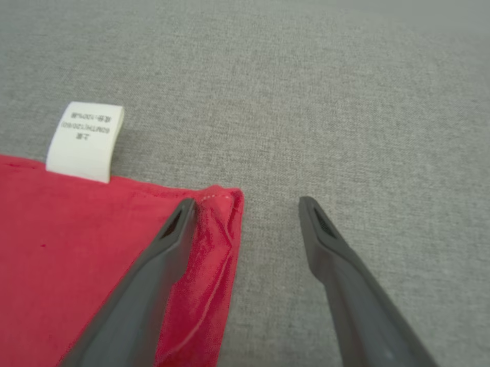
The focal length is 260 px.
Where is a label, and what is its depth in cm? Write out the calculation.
Position in the image: (86, 141)
Edges: (76, 176), (93, 103)
Size in the image = √((93 - 76)² + (176 - 103)²) = 75 px
True size ≈ 3.1 cm
Distance = focal length × true size / size in the image = 260 × 3.1 / 75 = 10.7 cm
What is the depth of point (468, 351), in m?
0.09
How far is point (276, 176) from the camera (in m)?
0.12
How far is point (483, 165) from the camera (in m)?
0.13
